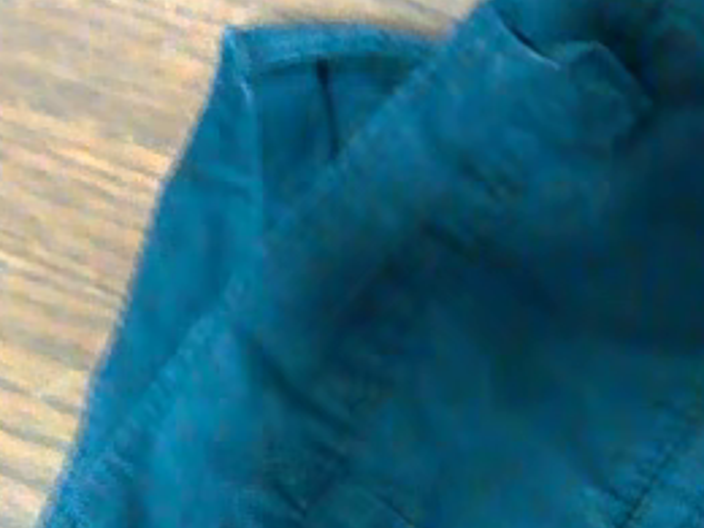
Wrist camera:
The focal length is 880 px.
Is it more than 50 centimetres from the camera to the point at (345, 215)? Yes or no?
no
the camera and the point at (28, 231) more than 50 centimetres apart? Yes or no?
no
What depth would a depth sensor at the camera report for the point at (702, 388)?
19 centimetres
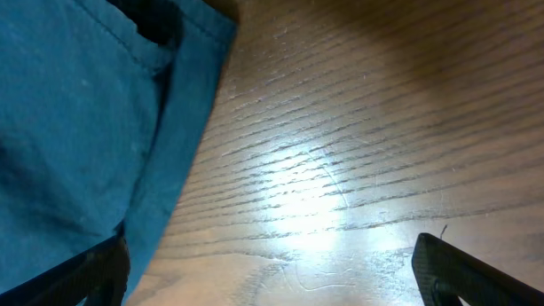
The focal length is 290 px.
Is it more than 8 centimetres from the camera to the point at (146, 212)? Yes or no?
yes
the camera and the point at (177, 220) more than 42 centimetres apart? Yes or no?
no
What depth would a depth sensor at the camera report for the point at (251, 215)?
17 centimetres
